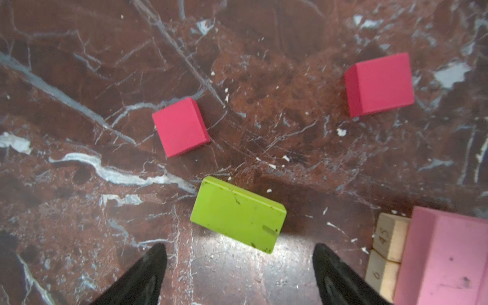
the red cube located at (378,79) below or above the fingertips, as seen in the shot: above
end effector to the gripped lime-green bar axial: 26 mm
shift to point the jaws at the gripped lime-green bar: 3 mm to the left and 2 mm up
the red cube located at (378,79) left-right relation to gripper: right
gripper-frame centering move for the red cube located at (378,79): 88 mm to the right and 78 mm up
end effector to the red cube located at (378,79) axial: 51 mm
